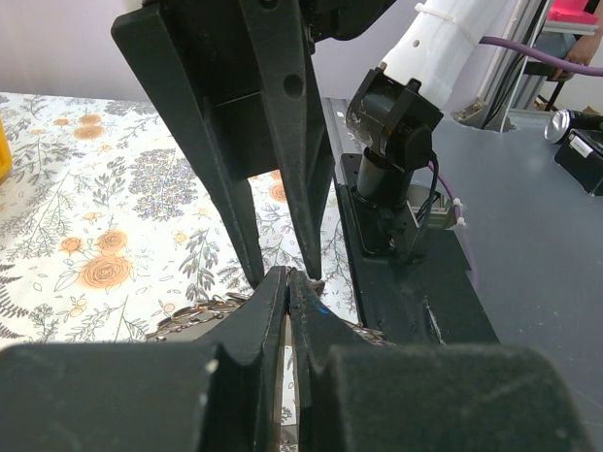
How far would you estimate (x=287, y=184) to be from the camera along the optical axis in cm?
15.7

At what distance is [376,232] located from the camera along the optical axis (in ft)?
1.395

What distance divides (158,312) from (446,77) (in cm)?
33.8

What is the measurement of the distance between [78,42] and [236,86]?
0.580m

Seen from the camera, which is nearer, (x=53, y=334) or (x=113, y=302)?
(x=53, y=334)

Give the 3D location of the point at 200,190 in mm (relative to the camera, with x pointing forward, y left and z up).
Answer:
(458, 122, 43)

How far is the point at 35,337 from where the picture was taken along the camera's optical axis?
29.4cm

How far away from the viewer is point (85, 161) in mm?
479

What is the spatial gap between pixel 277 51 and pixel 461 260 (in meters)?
0.341

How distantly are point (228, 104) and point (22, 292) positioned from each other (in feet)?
0.935

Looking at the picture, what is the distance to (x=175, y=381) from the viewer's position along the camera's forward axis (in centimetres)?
3.1

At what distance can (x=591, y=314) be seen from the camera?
376 millimetres

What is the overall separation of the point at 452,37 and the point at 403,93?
0.208 ft

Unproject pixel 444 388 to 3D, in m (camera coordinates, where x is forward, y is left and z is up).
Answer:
(0.031, -0.012, -0.013)

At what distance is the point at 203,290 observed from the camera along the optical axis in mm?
346

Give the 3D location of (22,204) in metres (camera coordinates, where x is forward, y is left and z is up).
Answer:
(0.407, 0.307, 0.024)

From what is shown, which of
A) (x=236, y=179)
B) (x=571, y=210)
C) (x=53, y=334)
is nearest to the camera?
(x=236, y=179)

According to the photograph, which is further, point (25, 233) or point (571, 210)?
point (571, 210)

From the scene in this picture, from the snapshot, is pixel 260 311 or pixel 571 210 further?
pixel 571 210

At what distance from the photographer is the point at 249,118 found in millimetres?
175

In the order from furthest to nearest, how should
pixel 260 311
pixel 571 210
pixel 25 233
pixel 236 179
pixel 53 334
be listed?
1. pixel 571 210
2. pixel 25 233
3. pixel 53 334
4. pixel 236 179
5. pixel 260 311

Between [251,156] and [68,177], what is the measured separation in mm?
368

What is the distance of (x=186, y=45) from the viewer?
150mm
